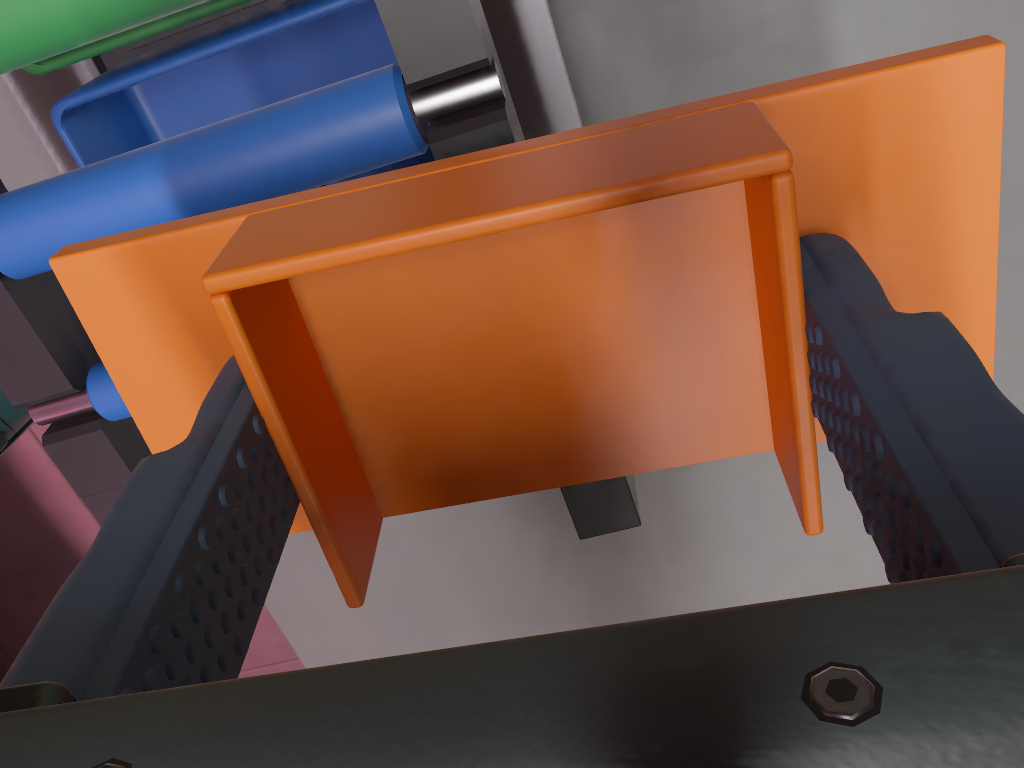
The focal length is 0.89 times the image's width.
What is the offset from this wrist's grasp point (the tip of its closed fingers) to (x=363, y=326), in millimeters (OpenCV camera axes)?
(-29, -3, 3)

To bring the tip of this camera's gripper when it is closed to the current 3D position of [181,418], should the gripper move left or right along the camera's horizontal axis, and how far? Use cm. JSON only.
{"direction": "left", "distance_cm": 6.4}

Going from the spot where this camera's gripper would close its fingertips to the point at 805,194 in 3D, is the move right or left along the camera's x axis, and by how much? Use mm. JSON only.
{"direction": "right", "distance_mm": 41}

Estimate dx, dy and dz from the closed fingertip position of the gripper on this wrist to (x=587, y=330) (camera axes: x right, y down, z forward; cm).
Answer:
(0.9, -0.2, 0.2)

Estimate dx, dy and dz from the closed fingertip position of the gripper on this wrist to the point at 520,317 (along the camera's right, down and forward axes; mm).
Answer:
(-2, -5, 1)

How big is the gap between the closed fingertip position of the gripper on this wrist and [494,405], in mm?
16

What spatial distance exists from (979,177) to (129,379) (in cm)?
14.4

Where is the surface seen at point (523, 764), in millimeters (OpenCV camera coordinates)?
(1, 24, 58)

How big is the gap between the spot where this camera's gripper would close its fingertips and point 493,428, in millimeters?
21

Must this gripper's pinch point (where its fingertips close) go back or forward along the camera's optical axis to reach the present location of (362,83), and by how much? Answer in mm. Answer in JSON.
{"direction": "forward", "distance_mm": 44}

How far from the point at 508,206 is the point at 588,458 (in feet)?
0.20

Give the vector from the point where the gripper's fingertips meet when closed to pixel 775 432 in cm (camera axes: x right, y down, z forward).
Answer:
(4.2, 1.5, 0.6)

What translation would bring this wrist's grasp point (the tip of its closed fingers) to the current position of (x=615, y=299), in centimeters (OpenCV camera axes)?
(1.3, -0.7, -0.1)

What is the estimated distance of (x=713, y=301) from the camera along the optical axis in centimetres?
15.1

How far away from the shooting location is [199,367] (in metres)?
0.16

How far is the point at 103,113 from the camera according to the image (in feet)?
0.89

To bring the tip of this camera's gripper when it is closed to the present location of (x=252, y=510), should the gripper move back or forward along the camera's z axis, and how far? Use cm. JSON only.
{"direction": "back", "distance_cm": 2.5}

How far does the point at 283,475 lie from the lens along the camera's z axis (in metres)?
0.14

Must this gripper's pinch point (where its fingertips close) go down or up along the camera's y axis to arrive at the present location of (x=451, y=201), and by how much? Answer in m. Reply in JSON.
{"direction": "up", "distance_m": 0.019}
